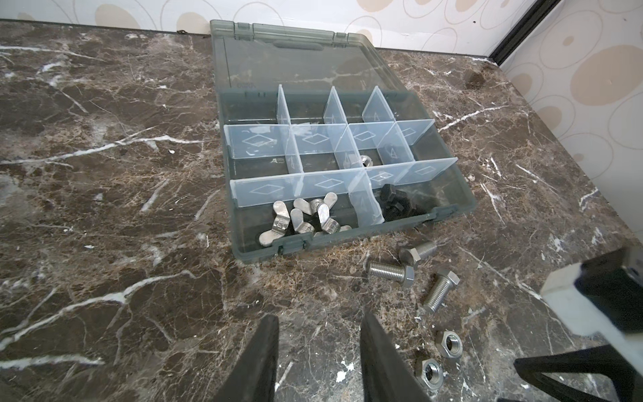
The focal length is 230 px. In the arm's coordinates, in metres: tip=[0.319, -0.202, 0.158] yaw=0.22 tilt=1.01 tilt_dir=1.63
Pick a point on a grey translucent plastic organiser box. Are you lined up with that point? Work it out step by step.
Grey translucent plastic organiser box: pixel (298, 134)
Going straight down, the gripper lands at: (282, 333)
Offset right in the image ≈ 0.000 m
Offset up in the image ≈ 0.196 m
Image right, in the arm's axes = (cos(yaw), sin(yaw)) = (cos(0.22), sin(0.22)) = (0.976, 0.218)
Image up, in the arm's axes = (-sin(yaw), cos(yaw)) = (-0.218, 0.976)
Move = offset right × image right + offset up × image up = 0.000 × (0.976, 0.218) + 0.196 × (-0.218, 0.976) = (-0.043, 0.191) m
New position = tip + move = (0.319, -0.202) + (-0.043, 0.191) = (0.276, -0.011) m
Distance to move = √((-0.043)² + 0.191²) = 0.196 m
Lined up (within 0.02 m)? 0.196 ≥ 0.02, so no
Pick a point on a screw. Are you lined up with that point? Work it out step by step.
Screw: pixel (447, 278)
Going straight down, the gripper lands at: (282, 333)
Offset right in the image ≈ 0.186 m
Offset up in the image ≈ 0.051 m
Image right, in the arm's axes = (cos(yaw), sin(yaw)) = (cos(0.22), sin(0.22)) = (0.976, 0.218)
Image up, in the arm's axes = (-sin(yaw), cos(yaw)) = (-0.218, 0.976)
Move = offset right × image right + offset up × image up = 0.186 × (0.976, 0.218) + 0.051 × (-0.218, 0.976) = (0.170, 0.090) m
New position = tip + move = (0.319, -0.202) + (0.170, 0.090) = (0.489, -0.112) m
Distance to move = √(0.170² + 0.090²) = 0.192 m
Lined up (within 0.02 m)? 0.192 ≥ 0.02, so no
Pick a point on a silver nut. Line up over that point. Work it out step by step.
Silver nut: pixel (447, 339)
Going straight down, the gripper lands at: (282, 333)
Offset right in the image ≈ 0.184 m
Offset up in the image ≈ -0.007 m
Image right, in the arm's axes = (cos(yaw), sin(yaw)) = (cos(0.22), sin(0.22)) = (0.976, 0.218)
Image up, in the arm's axes = (-sin(yaw), cos(yaw)) = (-0.218, 0.976)
Move = offset right × image right + offset up × image up = 0.184 × (0.976, 0.218) + (-0.007) × (-0.218, 0.976) = (0.181, 0.033) m
New position = tip + move = (0.319, -0.202) + (0.181, 0.033) = (0.500, -0.169) m
Distance to move = √(0.181² + 0.033²) = 0.184 m
Already lined up (within 0.02 m)? 0.184 ≥ 0.02, so no
